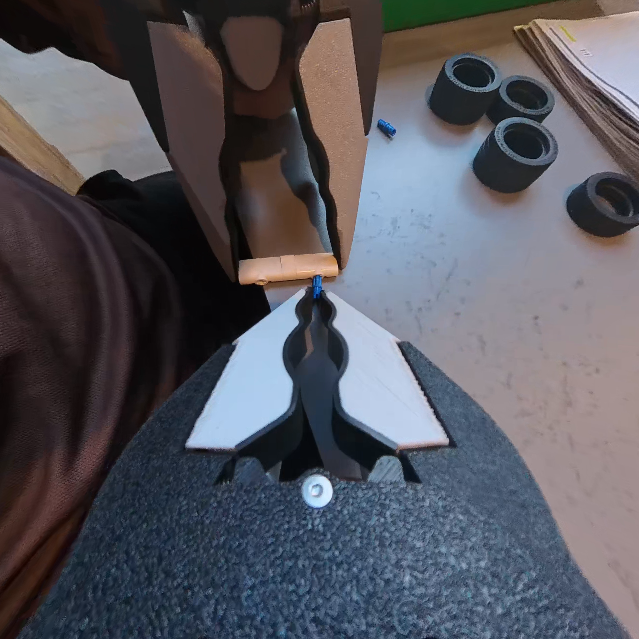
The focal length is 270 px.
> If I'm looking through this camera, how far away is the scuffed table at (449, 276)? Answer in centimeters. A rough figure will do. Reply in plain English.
In this image, the depth of the scuffed table at (449, 276) is roughly 16 cm.
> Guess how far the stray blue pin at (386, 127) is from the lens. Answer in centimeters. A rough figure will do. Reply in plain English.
In camera coordinates, the stray blue pin at (386, 127) has a depth of 19 cm.
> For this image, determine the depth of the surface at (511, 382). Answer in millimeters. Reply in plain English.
From the viewpoint of this photo, the surface at (511, 382) is 146 mm away.
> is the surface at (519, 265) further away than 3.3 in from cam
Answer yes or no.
yes
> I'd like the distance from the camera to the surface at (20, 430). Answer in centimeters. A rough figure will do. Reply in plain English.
Seen from the camera, the surface at (20, 430) lies at a depth of 11 cm.
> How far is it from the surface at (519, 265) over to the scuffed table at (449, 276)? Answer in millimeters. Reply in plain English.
The distance from the surface at (519, 265) to the scuffed table at (449, 276) is 47 mm.
